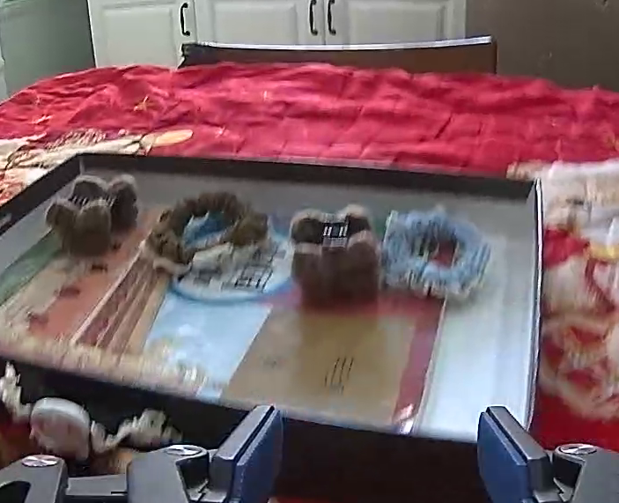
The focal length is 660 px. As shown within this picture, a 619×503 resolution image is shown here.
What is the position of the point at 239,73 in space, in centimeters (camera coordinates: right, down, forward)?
(-8.4, -20.6, 74.4)

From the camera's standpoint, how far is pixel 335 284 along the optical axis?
0.321 metres

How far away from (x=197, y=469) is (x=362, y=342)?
0.207 meters

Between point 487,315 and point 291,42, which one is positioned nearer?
point 487,315

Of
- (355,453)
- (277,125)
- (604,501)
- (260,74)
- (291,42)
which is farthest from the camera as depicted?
(291,42)

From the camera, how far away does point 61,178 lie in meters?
0.441

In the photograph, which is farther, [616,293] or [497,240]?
[497,240]

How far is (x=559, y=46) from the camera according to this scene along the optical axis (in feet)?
4.479

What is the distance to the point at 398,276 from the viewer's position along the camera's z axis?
0.328 m

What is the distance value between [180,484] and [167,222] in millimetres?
306

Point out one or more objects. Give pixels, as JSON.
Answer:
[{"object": "tray", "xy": [526, 313]}]

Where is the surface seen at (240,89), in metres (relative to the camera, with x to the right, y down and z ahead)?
(-0.076, -0.173, 0.690)

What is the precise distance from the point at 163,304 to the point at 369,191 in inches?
5.70

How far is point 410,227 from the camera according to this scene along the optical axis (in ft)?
1.148

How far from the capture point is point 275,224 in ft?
1.324

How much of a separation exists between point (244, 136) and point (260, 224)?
0.215 metres

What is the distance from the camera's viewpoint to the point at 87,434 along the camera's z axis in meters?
0.206

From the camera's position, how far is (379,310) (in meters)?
0.319
